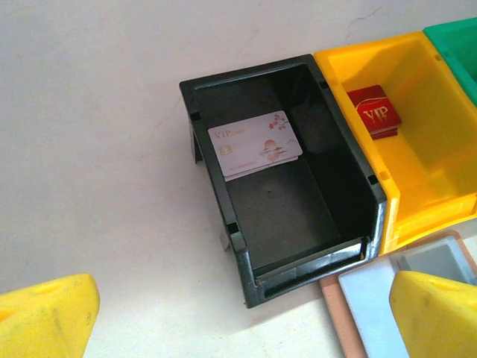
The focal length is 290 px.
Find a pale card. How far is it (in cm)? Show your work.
Position in the image: (255, 144)
Opposite edges: (248, 118), (263, 168)
Apparent size = sqrt((263 - 248)^2 + (168 - 118)^2) = 52 px
Actual size: about 5.5 cm
Depth = focal length * actual size / apparent size = 290 * 5.5 / 52 = 30.7 cm
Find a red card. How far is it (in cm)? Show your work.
Position in the image: (374, 112)
Opposite edges: (363, 88), (390, 136)
Apparent size = sqrt((390 - 363)^2 + (136 - 88)^2) = 55 px
Actual size: about 6.1 cm
Depth = focal length * actual size / apparent size = 290 * 6.1 / 55 = 32.2 cm
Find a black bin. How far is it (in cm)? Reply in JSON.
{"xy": [298, 216], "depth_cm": 28.1}
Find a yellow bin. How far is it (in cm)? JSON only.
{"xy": [417, 149], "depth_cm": 31.5}
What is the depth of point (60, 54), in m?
0.32
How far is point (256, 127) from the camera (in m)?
0.30
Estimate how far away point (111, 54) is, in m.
0.33
